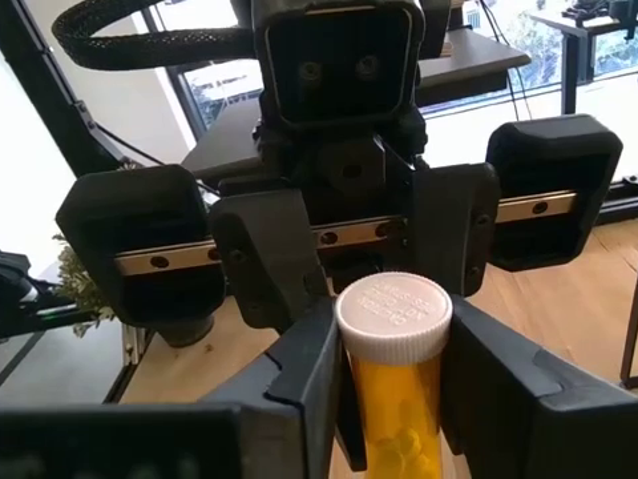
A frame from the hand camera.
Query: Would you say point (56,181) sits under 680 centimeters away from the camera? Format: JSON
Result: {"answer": true}
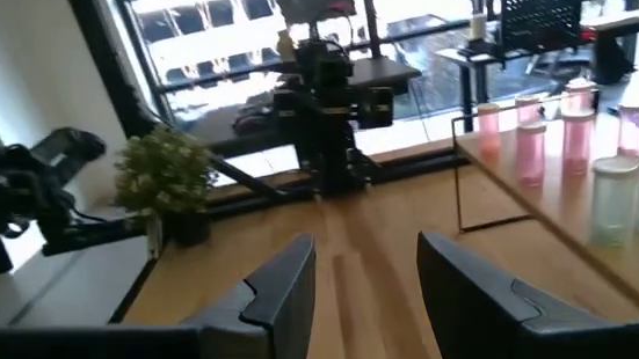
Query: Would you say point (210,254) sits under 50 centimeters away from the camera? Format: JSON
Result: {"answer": false}
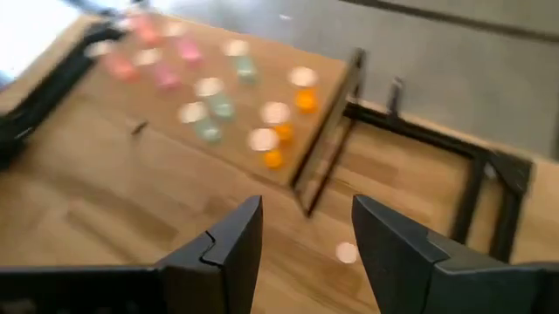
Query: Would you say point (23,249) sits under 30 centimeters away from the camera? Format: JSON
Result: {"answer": false}
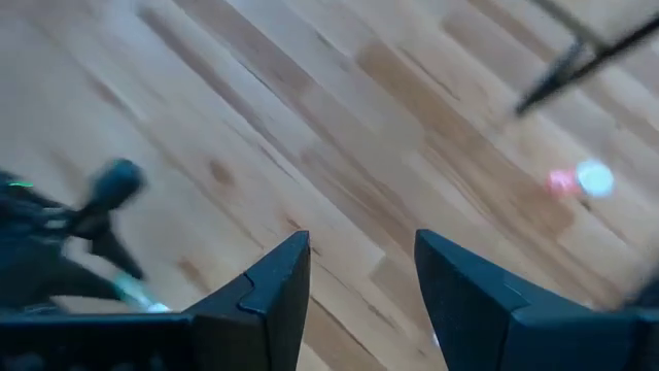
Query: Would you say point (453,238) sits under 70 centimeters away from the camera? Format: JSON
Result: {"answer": true}
